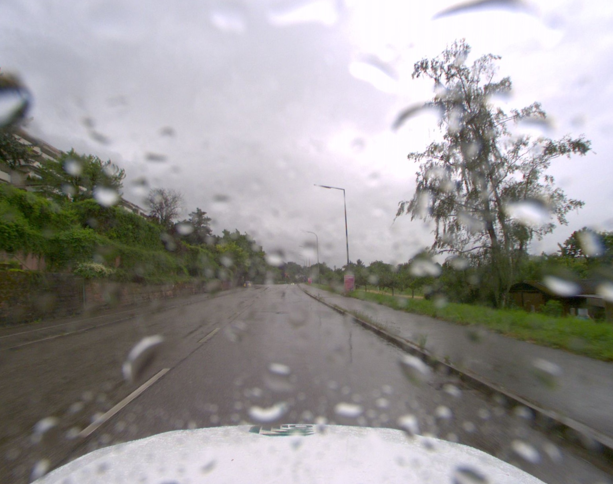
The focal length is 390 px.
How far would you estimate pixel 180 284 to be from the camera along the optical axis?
35151 millimetres

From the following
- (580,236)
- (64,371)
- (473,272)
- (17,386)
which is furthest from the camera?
(580,236)

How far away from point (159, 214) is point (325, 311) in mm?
26924

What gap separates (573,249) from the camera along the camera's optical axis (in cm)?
3374

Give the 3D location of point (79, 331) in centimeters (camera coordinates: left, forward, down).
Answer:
(723, 1156, 280)

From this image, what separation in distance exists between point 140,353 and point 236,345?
2165mm

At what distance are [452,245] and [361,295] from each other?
6093 mm

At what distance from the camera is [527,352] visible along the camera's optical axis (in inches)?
275

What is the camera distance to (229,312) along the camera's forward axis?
18223mm

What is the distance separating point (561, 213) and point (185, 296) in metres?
29.4

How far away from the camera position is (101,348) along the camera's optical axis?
8767mm

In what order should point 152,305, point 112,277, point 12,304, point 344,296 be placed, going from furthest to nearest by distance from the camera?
point 344,296 > point 152,305 > point 112,277 > point 12,304

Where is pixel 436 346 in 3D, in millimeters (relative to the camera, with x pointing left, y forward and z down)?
(-2582, 7914, 2094)

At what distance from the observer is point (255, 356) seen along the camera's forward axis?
7580 millimetres

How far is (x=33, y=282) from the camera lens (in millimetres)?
14125

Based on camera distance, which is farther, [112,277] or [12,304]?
[112,277]

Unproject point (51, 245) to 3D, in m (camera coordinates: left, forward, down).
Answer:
(13.11, 18.95, 0.19)

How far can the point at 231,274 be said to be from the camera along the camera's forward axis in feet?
230

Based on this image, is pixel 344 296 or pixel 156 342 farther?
pixel 344 296

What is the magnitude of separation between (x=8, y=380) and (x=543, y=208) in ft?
85.0

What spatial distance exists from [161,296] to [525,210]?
25191 mm

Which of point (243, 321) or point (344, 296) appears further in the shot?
point (344, 296)

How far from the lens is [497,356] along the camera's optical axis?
6845mm
